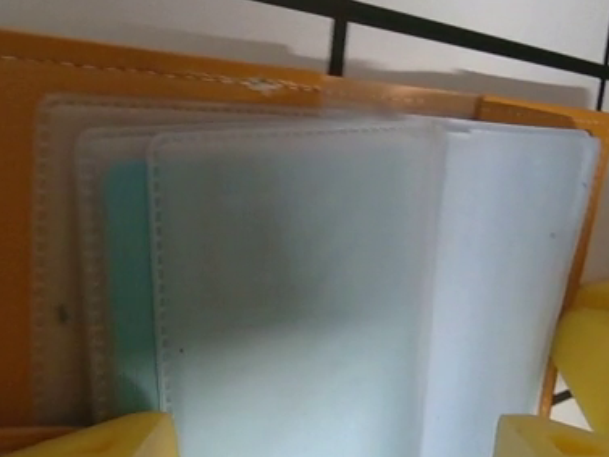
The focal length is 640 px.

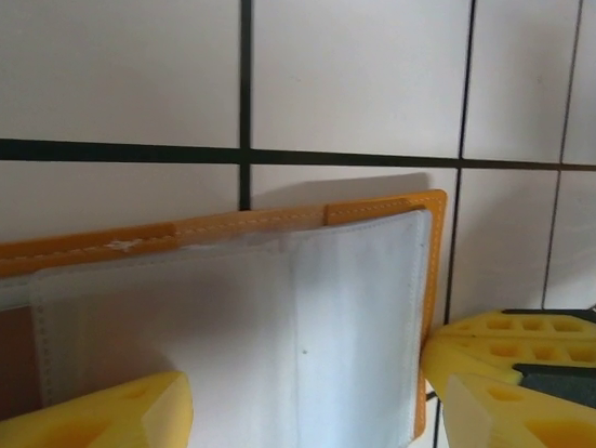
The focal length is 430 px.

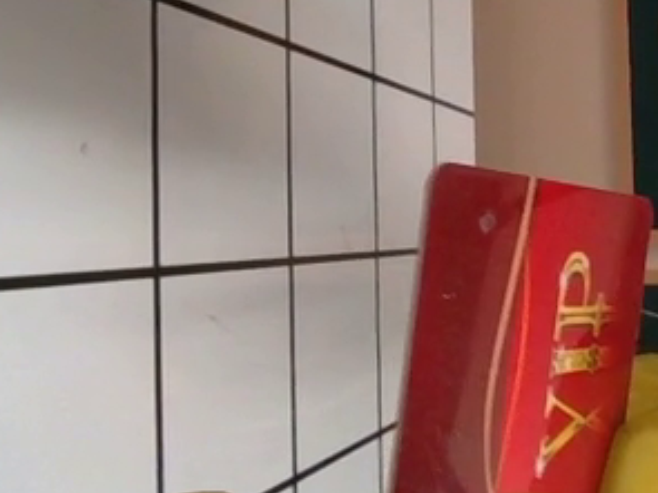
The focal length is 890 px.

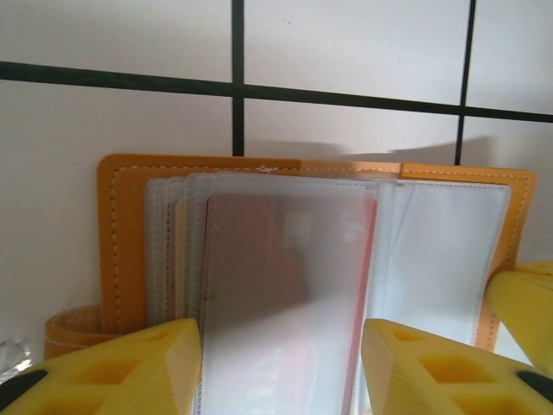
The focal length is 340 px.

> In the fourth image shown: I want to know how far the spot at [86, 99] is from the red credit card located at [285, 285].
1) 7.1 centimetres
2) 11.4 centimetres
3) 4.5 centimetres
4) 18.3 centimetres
1) 7.1 centimetres
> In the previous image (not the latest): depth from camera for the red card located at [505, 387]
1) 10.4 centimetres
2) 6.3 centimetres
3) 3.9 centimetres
1) 10.4 centimetres
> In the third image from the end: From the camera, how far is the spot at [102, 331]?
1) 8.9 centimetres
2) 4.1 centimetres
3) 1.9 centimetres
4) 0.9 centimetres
1) 8.9 centimetres
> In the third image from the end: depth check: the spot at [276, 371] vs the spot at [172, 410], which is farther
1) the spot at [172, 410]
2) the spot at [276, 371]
2) the spot at [276, 371]
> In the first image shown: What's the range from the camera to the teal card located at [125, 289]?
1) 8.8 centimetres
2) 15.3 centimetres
1) 8.8 centimetres
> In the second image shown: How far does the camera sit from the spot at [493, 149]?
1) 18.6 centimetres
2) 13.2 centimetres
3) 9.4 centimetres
1) 18.6 centimetres
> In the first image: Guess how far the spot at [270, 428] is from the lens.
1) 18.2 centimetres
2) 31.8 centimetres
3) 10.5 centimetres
3) 10.5 centimetres
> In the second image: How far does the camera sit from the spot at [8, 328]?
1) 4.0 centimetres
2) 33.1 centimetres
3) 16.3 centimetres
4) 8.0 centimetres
4) 8.0 centimetres
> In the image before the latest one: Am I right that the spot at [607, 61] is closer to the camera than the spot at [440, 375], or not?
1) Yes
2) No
2) No
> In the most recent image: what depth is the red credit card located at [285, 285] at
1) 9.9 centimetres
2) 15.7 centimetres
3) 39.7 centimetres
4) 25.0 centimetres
1) 9.9 centimetres
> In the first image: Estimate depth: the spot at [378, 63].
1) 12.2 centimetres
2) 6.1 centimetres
1) 12.2 centimetres
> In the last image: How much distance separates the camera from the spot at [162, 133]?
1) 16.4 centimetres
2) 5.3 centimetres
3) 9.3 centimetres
3) 9.3 centimetres
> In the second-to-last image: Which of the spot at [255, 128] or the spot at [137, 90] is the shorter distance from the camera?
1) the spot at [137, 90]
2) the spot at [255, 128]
1) the spot at [137, 90]
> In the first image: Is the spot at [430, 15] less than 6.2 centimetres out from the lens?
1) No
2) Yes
1) No
